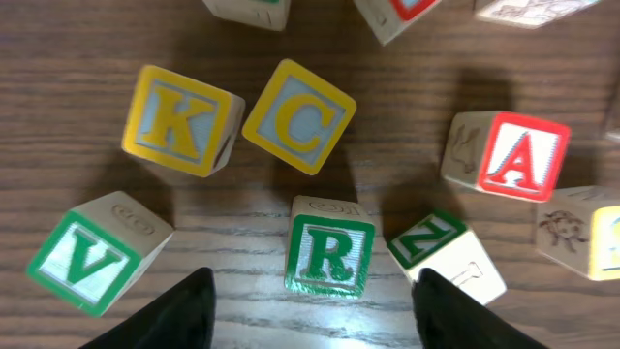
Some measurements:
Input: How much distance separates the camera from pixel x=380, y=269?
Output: 5.9 inches
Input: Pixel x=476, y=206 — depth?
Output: 5.8 inches
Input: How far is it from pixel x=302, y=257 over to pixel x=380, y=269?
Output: 2.1 inches
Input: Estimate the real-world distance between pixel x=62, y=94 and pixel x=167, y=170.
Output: 2.0 inches
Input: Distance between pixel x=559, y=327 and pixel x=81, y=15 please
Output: 10.4 inches
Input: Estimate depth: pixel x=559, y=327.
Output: 6.3 inches
